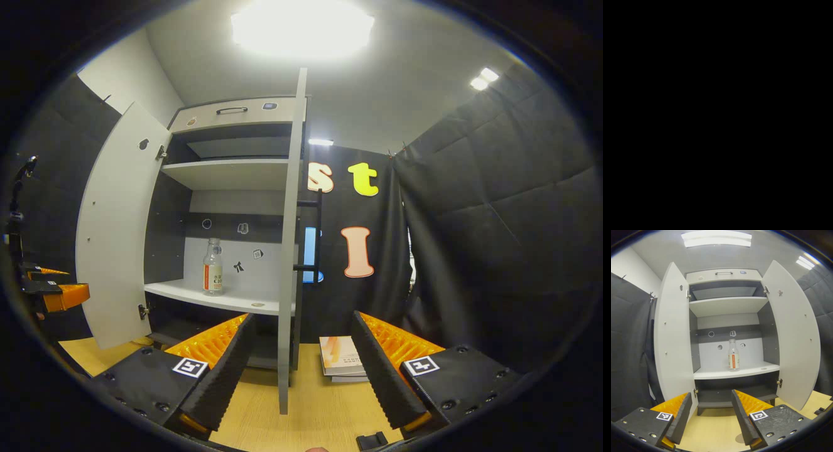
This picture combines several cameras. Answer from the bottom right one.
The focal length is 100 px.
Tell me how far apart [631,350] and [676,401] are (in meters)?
0.977

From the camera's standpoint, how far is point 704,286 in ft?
1.885

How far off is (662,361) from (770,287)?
2.152 ft

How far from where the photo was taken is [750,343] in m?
0.800

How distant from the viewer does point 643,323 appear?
0.860m

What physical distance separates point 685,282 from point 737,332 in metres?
0.579

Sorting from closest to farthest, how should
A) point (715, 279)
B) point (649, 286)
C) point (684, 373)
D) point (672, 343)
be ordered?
point (672, 343) < point (684, 373) < point (715, 279) < point (649, 286)

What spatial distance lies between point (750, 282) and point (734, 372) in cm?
67.1

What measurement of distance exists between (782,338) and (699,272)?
71.3cm

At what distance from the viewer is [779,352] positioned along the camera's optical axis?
485mm

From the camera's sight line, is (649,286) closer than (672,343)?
No

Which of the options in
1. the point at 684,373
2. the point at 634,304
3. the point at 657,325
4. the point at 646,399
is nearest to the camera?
the point at 657,325

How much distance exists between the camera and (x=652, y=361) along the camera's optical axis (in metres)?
0.876

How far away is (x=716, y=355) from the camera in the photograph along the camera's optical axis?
78.8cm

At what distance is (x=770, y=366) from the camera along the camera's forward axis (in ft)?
1.754

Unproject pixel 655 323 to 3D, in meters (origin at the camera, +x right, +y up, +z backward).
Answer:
(-0.186, 0.059, -0.227)

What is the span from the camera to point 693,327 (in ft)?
2.163

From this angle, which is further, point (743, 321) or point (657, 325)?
point (743, 321)

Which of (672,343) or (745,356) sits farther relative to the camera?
(745,356)

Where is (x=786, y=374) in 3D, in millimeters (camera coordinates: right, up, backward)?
(342, -191, -403)

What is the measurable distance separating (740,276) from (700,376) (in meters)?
0.750

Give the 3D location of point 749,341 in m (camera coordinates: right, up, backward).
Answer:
(0.229, 0.002, -0.801)

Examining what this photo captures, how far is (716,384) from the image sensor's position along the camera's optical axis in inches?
28.63
